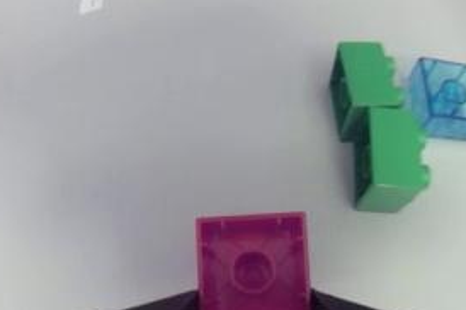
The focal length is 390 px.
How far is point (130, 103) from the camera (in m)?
0.17
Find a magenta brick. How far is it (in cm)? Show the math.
Pixel: (254, 271)
Opposite edges: (197, 273), (306, 267)
Size in pixels = sqrt((306 - 197)^2 + (273 - 267)^2) = 109 px
True size: about 3.0 cm
Depth = focal length * true size / size in pixels = 390 * 3.0 / 109 = 10.7 cm
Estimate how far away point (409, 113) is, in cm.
13.5
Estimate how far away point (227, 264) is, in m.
0.11
